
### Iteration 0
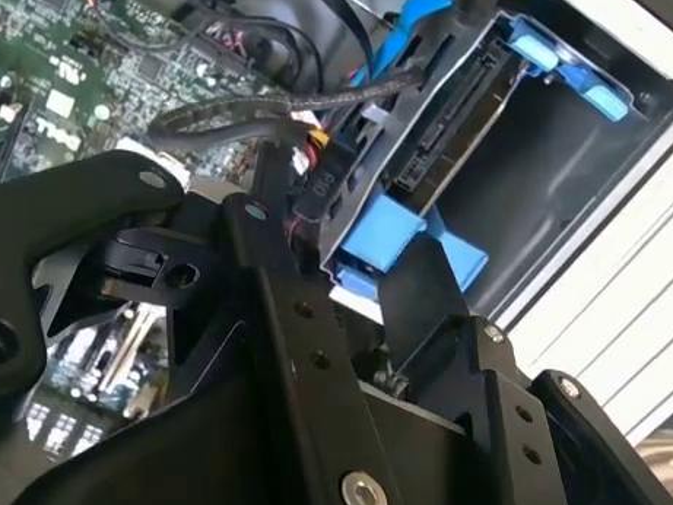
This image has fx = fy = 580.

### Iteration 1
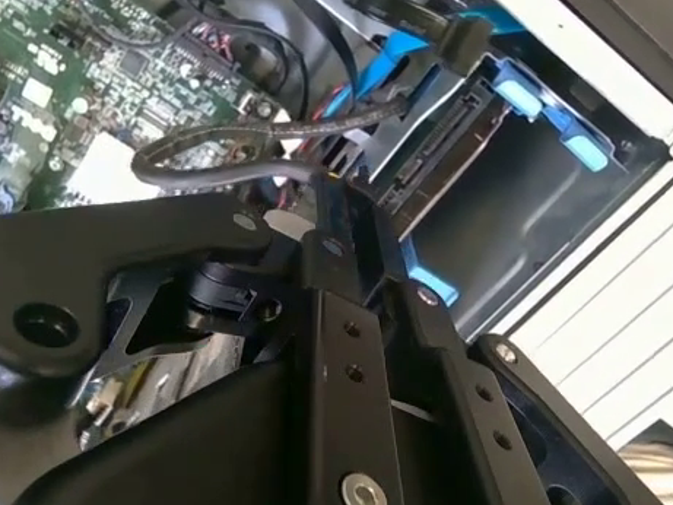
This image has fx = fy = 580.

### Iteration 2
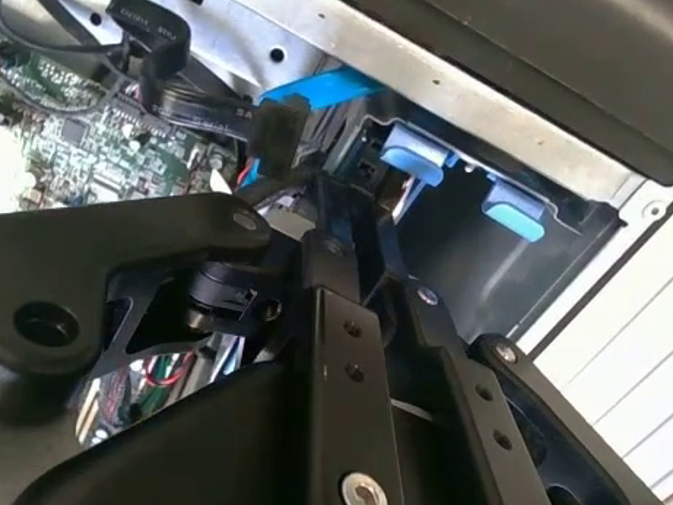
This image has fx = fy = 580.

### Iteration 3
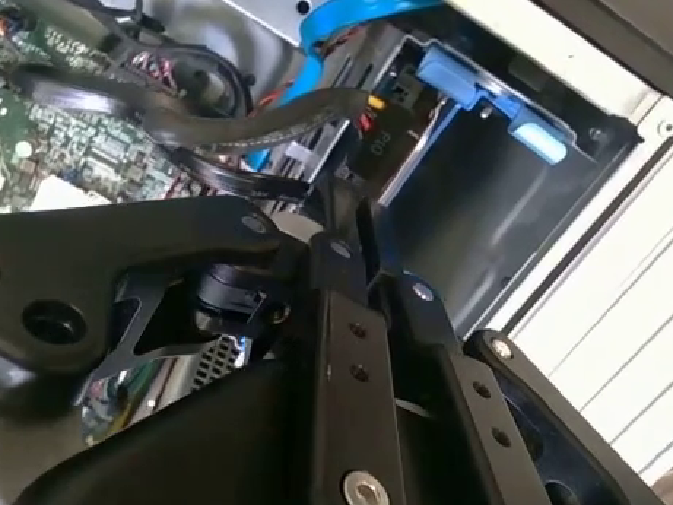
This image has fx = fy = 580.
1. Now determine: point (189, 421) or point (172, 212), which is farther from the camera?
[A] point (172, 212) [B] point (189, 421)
A
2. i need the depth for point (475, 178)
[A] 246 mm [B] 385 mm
A
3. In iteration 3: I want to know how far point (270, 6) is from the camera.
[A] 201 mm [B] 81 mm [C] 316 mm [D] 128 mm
A
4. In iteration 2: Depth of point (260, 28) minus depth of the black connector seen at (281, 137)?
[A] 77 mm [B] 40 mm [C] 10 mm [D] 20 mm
A
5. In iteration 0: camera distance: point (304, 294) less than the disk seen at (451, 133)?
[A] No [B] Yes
B
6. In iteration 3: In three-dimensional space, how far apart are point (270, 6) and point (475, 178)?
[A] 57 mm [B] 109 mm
B
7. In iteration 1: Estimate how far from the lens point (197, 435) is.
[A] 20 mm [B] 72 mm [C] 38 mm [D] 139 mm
B
